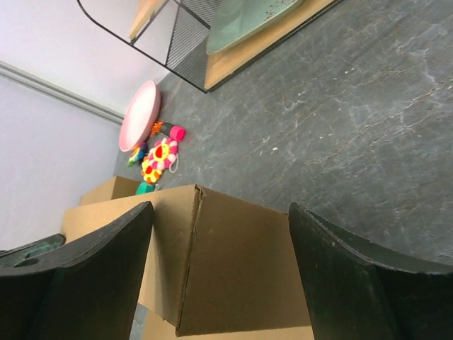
what is distance of the box near (221, 274) to the camera
[centimeters] 12.9
